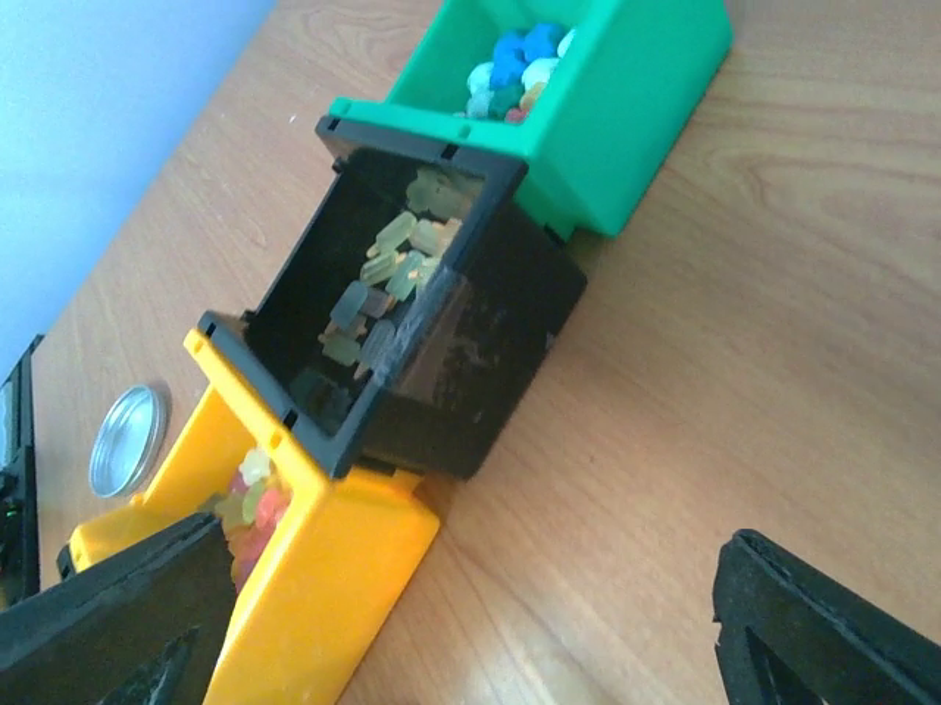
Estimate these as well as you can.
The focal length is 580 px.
the black bin at column 458, row 398 ahead of fingertips along the gripper's pointing direction = 11.6 cm
closest to end effector among the green bin at column 632, row 132 and the yellow bin at column 325, row 589 = the yellow bin
hand lateral shift for the black bin at column 458, row 398 = left: 0.8 cm
